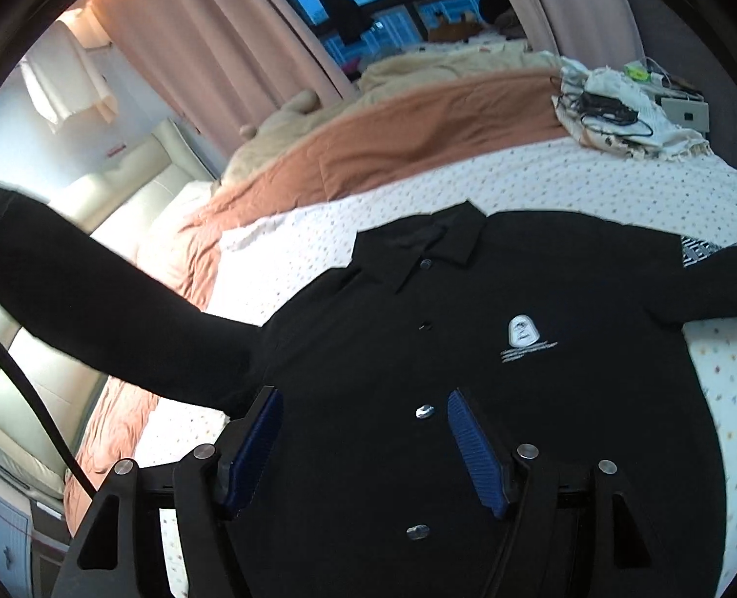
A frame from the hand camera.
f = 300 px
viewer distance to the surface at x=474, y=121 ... 52 centimetres
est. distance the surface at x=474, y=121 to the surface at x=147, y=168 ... 158 centimetres
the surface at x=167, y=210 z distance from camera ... 118 centimetres
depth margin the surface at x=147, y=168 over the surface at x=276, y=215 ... 51 centimetres
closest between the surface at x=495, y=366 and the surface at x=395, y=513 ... the surface at x=395, y=513
